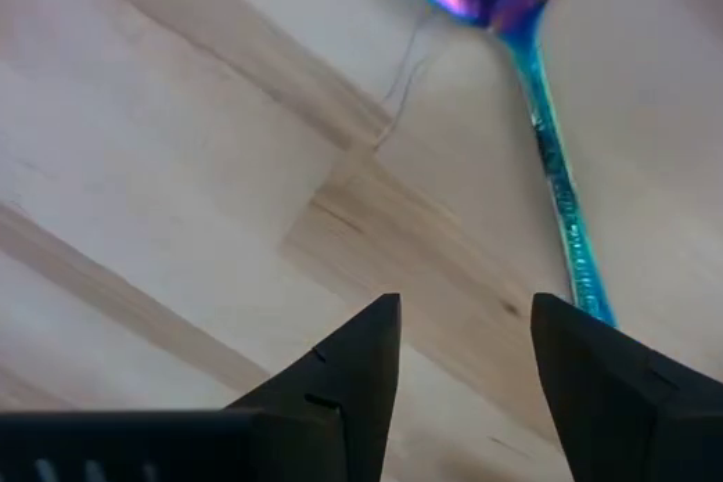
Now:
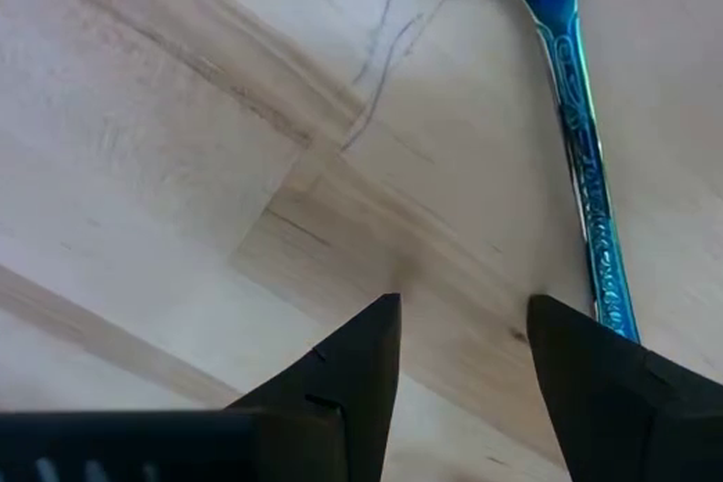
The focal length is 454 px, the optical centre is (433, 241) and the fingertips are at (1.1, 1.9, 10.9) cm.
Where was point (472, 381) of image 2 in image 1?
[474, 356]
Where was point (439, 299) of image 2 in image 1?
[446, 279]
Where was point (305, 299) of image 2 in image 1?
[339, 282]
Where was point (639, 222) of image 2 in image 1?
[596, 209]
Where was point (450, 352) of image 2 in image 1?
[455, 329]
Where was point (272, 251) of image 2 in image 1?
[314, 238]
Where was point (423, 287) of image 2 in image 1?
[433, 268]
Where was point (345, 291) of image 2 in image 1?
[371, 274]
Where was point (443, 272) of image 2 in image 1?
[449, 254]
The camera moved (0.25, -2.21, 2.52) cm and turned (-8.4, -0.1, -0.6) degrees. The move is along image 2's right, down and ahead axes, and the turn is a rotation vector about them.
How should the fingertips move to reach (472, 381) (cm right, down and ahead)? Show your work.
In image 1: (474, 356)
Lens distortion: small
Without the rotation = (474, 356) rotated by (8.4, 0.1, 0.6) degrees = (473, 288)
Parallax in y = 288 − 381 = -93 px
Pixels from centre = 288 − 241 = 47 px
Depth = (focal length × move down − pixels from centre × move ahead) ÷ parallax = (454 × (-2.21) − 47 × 2.52) ÷ (-93) = (-1003.34 − 118.44) ÷ (-93) = -1121.78 ÷ (-93) = 12.1 cm
Right of the camera = (x − centre x) × depth ÷ focal length = (472 − 433) × 12.1 ÷ 454 = 1.0 cm
Down from the camera = (y − centre y) × depth ÷ focal length = (381 − 241) × 12.1 ÷ 454 = 3.7 cm
Offset = (right, down, depth) − fingertips = (1.0, 3.7, 12.1) − (1.1, 1.9, 10.9) = (-0.1, 1.8, 1.2) cm
Between the fingers? no
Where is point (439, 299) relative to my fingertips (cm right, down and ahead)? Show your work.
In image 1: (446, 279)
Lens distortion: small
Without the rotation = (446, 279) rotated by (8.4, 0.1, 0.6) degrees = (447, 212)
Parallax in y = 212 − 299 = -87 px
Pixels from centre = 212 − 241 = -29 px
Depth = (focal length × move down − pixels from centre × move ahead) ÷ parallax = (454 × (-2.21) − (-29) × 2.52) ÷ (-87) = (-1003.34 − (-73.08)) ÷ (-87) = -930.26 ÷ (-87) = 10.7 cm
Right of the camera = (x − centre x) × depth ÷ focal length = (439 − 433) × 10.7 ÷ 454 = 0.1 cm
Down from the camera = (y − centre y) × depth ÷ focal length = (299 − 241) × 10.7 ÷ 454 = 1.4 cm
Offset = (right, down, depth) − fingertips = (0.1, 1.4, 10.7) − (1.1, 1.9, 10.9) = (-1.0, -0.5, -0.2) cm
Between the fingers? yes
